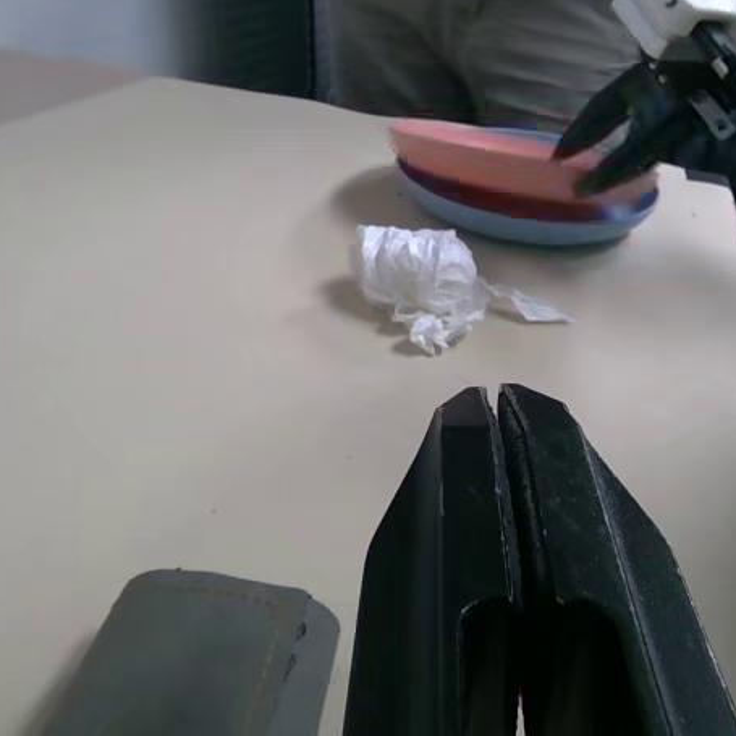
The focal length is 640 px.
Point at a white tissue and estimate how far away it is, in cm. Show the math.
Location: (418, 275)
Opposite edges: (414, 344), (473, 263)
Size in pixels = sqrt((473 - 414)^2 + (344 - 263)^2) = 100 px
True size: about 5.0 cm
Distance = focal length * true size / size in pixels = 640 * 5.0 / 100 = 32.0 cm
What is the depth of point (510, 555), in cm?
6.3
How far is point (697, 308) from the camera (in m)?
0.36
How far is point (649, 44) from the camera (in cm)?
30.1
